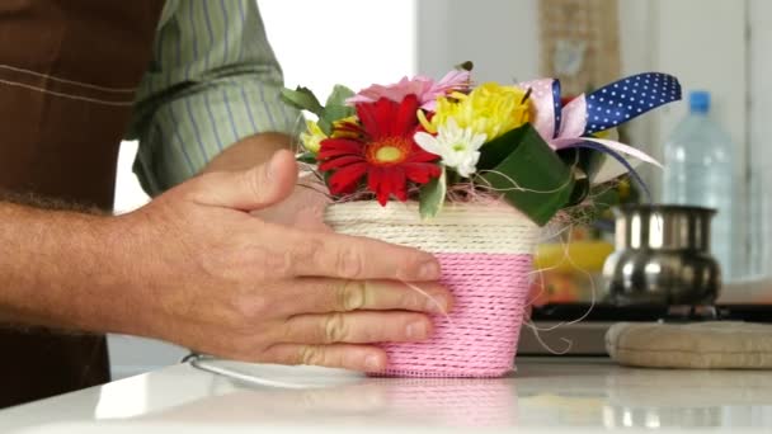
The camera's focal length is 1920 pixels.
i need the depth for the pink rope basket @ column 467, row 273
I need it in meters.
About 1.079 m.
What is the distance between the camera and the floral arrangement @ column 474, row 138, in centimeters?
About 102.8 cm.
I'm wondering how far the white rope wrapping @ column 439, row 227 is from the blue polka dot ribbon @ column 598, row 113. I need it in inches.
About 4.5 in.
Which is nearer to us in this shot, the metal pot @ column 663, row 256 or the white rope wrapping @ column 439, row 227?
The white rope wrapping.
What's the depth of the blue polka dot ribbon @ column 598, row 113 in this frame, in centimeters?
About 109.5 cm.
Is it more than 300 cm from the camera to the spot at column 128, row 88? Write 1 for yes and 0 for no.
0
